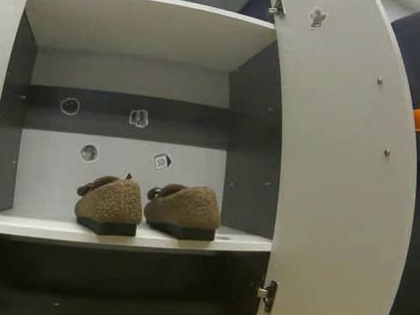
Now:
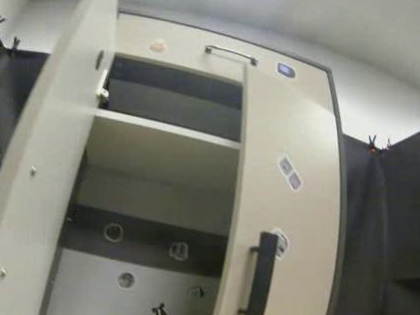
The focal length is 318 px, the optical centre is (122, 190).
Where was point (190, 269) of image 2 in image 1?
[153, 136]
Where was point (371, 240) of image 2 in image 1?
hidden
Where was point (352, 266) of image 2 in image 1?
hidden
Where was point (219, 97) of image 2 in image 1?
out of view
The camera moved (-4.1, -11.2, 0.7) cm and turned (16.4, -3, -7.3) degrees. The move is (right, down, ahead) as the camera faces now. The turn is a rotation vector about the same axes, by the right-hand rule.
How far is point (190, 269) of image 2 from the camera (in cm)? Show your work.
Match in image 1: (153, 136)
Lens distortion: too large to triangulate
Depth by eye ≈ 60.1 cm
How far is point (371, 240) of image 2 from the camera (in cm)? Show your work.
Match in image 1: hidden, so can't triangulate
Depth by eye ≈ 78.9 cm
